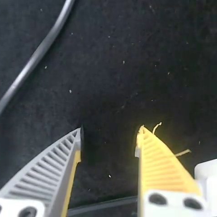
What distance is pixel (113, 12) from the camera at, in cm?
10.9 cm

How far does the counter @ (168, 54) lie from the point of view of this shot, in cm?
11.7 cm

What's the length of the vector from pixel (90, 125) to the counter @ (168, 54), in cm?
6.0 cm

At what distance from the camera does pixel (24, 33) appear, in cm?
10.6 cm

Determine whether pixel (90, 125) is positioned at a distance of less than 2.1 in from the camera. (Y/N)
N

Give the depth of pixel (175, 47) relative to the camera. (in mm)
116 mm

